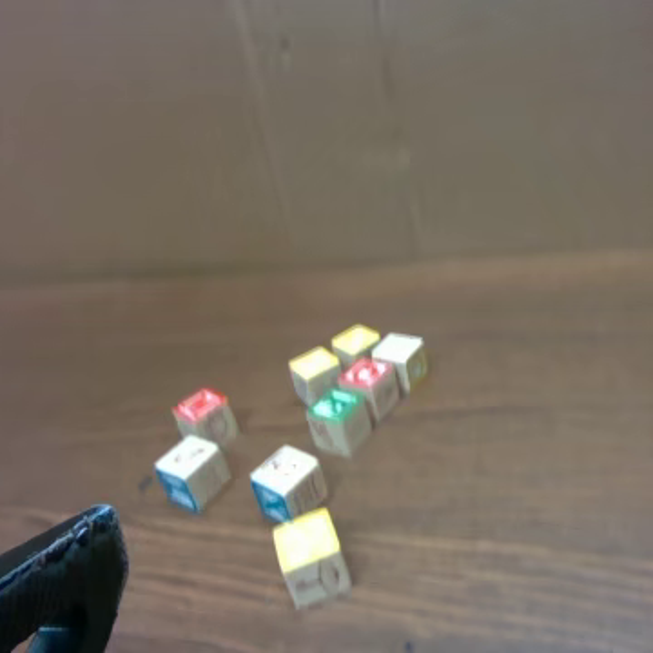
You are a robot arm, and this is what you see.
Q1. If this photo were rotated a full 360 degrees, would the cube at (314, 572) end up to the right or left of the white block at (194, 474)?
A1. Right

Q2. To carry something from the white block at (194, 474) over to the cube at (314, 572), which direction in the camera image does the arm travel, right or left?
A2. Right

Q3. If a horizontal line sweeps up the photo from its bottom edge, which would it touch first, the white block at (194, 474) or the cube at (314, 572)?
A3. The cube

